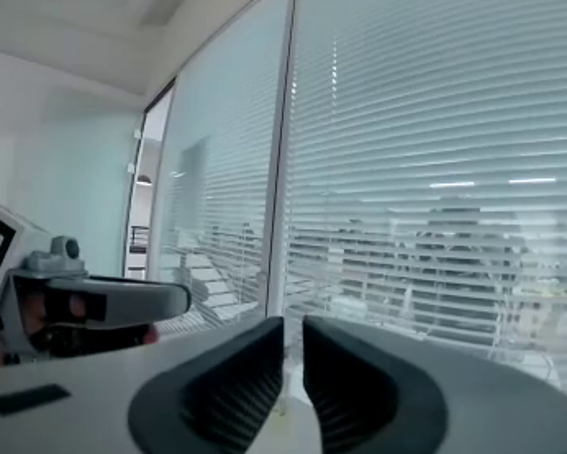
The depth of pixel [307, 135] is 0.660 meters.
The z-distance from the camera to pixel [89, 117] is 1.820 meters.
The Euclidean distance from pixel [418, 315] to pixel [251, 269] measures 0.496 meters.
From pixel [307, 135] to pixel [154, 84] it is 1.951 meters.
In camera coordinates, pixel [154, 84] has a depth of 1.851 meters.
